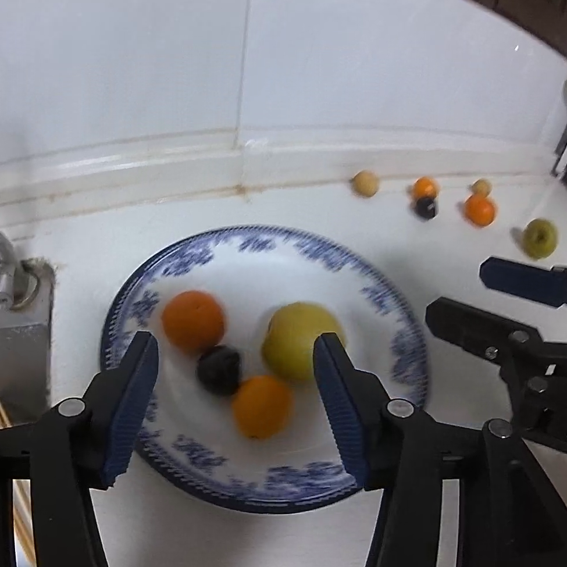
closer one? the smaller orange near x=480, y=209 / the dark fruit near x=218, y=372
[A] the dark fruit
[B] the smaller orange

A

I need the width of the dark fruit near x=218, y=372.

2.5 centimeters

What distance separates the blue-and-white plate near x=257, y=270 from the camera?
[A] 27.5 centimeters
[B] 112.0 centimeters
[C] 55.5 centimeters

A

